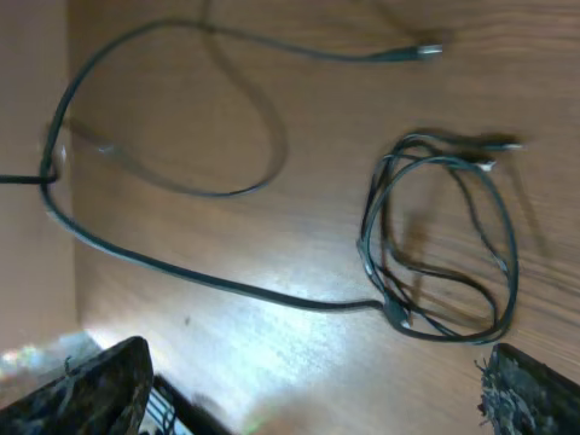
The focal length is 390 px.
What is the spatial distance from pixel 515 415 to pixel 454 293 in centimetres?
22.8

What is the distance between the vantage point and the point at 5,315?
81.8 cm

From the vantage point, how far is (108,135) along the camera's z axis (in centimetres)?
70.5

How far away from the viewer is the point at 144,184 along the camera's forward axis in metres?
0.628

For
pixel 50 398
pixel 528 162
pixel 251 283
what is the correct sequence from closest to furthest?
pixel 50 398 → pixel 528 162 → pixel 251 283

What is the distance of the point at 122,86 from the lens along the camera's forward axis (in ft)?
2.131

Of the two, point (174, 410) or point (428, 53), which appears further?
point (174, 410)

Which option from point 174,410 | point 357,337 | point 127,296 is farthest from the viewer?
point 127,296

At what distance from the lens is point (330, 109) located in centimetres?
35.9

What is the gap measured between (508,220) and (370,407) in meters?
0.215

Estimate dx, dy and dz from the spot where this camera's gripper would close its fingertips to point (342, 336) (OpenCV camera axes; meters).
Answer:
(0.043, 0.080, 0.280)

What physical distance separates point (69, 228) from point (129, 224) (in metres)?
0.270

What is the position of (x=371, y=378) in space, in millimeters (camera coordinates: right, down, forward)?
(75, 148, 355)

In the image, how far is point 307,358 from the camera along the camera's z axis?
41.1cm

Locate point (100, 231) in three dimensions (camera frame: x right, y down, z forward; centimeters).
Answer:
(-35.6, 2.6, 77.2)

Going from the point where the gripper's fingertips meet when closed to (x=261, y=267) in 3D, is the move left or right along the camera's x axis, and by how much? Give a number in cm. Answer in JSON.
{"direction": "left", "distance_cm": 3.9}

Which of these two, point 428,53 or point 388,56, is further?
point 388,56

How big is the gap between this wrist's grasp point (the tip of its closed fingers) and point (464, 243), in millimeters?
224

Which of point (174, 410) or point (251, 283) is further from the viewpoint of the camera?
point (174, 410)

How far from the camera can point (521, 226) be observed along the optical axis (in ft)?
0.830

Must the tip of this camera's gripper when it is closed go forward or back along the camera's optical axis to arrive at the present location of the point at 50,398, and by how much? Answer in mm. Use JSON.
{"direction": "back", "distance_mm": 28}

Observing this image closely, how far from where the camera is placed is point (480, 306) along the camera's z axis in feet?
0.912

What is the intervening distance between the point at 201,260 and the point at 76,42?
534 millimetres

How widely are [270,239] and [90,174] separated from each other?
513 mm

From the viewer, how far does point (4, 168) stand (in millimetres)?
770

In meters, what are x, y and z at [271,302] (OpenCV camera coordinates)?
(-0.020, 0.095, 0.443)

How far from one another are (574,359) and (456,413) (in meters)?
0.103
